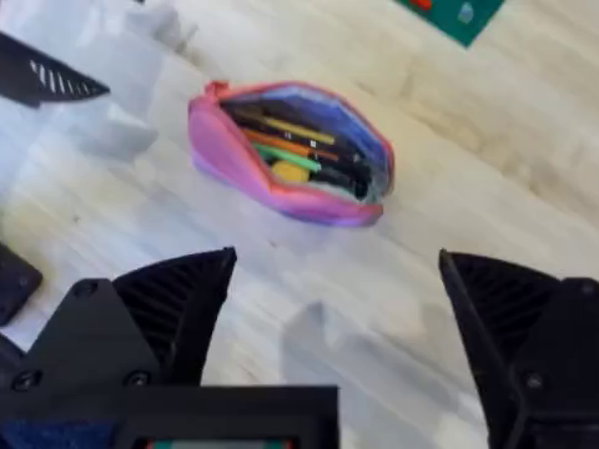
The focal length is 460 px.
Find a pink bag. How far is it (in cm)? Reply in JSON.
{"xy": [311, 201], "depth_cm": 42.6}
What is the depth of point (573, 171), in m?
0.515
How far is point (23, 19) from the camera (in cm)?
54.8
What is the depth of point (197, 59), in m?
0.540
